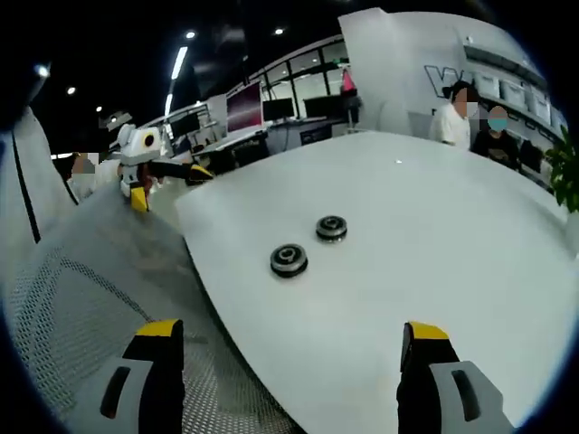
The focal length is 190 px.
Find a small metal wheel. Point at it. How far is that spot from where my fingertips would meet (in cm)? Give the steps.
Where the fingertips would meet: at (297, 317), depth ~ 12.5 cm
Small metal wheel: at (288, 259), depth ~ 22.8 cm
Forward = object depth - fingertip depth = 22.8 - 12.5 = 10.3 cm
Right of the fingertips ~ -0.9 cm
Down from the fingertips ~ -2.6 cm
Straight-line distance = sqrt(forward**2 + right**2 + down**2) = sqrt(10.3**2 + (-0.9)**2 + (-2.6)**2) = 10.7 cm
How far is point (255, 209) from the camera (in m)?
0.405
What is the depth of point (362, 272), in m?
0.212
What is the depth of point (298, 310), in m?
0.189
